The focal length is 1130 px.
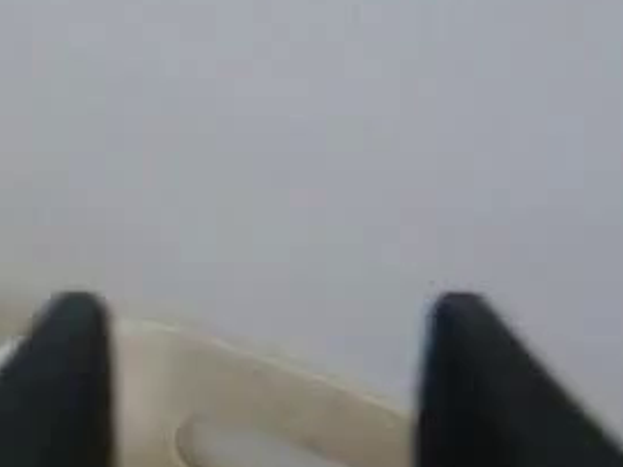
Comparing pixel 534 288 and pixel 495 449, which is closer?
pixel 495 449

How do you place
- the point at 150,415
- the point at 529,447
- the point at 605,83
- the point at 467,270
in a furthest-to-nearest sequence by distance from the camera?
the point at 150,415 → the point at 467,270 → the point at 605,83 → the point at 529,447

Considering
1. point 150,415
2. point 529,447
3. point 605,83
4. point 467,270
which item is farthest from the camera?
point 150,415

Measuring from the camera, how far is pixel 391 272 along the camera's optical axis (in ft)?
1.094

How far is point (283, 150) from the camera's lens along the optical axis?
0.324 m

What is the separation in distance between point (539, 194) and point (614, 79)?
39mm

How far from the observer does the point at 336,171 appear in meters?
0.322

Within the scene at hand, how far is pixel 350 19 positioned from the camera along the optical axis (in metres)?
0.296

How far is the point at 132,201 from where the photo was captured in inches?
13.87

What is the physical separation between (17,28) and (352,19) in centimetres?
10.6

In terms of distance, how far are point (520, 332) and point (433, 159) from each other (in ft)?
0.188

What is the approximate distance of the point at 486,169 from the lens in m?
0.306

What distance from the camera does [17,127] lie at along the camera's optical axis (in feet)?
1.157

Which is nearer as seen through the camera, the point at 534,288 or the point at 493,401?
the point at 493,401

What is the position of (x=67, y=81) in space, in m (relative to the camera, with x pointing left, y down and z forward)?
(0.073, -0.045, 0.337)

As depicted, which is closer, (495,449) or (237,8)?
(495,449)

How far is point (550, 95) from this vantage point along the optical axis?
0.288 meters

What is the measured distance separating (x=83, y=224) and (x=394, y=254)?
102mm

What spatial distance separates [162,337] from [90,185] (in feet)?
0.171

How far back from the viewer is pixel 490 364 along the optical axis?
0.101 m

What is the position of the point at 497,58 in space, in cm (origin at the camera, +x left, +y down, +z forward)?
(-4.8, -4.4, 28.8)

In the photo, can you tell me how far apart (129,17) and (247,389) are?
12.2 centimetres

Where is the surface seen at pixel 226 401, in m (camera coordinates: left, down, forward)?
(0.027, 0.052, 0.369)
